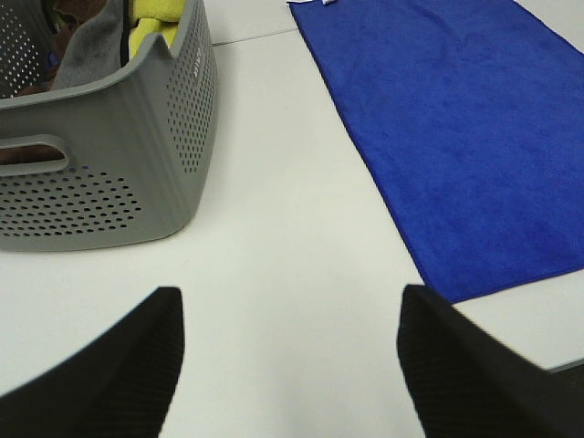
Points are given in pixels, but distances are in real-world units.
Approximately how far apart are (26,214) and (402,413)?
0.35 meters

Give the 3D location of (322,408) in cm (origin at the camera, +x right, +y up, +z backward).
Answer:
(2.4, -15.8, -34.2)

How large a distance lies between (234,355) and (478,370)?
0.32 metres

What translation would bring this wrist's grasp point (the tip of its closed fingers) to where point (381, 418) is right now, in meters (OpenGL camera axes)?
(0.067, -0.130, -0.214)

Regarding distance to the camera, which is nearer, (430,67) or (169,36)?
(169,36)

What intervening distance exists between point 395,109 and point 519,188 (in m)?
0.17

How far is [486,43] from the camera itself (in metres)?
0.63

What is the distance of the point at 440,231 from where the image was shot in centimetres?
43.7

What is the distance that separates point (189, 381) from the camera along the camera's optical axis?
1.193 ft

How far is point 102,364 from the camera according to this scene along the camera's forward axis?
0.08 meters

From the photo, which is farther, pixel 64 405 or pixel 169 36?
pixel 169 36

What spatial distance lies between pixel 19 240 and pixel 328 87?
40.1 centimetres

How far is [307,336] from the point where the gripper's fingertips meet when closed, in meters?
0.27

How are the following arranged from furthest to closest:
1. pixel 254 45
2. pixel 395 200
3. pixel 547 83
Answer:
pixel 254 45, pixel 547 83, pixel 395 200

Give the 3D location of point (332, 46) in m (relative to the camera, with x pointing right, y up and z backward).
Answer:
(0.062, 0.225, -0.663)

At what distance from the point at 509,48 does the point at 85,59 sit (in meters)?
0.54

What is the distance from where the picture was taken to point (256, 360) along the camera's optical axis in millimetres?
370

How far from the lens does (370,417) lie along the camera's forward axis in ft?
1.10

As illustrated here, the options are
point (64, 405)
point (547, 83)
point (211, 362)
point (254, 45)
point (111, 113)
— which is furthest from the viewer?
point (254, 45)

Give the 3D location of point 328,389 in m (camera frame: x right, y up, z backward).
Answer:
(0.030, -0.147, -0.351)

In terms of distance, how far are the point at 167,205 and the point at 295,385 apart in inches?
7.68

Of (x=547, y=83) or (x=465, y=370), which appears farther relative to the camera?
(x=547, y=83)

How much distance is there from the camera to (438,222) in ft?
1.46

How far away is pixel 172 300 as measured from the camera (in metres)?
0.11

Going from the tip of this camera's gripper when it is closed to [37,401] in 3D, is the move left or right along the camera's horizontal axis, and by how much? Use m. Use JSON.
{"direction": "left", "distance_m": 0.038}

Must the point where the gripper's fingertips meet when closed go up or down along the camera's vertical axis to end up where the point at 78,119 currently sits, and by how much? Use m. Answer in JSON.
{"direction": "up", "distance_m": 0.088}

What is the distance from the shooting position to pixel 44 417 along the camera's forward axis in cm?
6.3
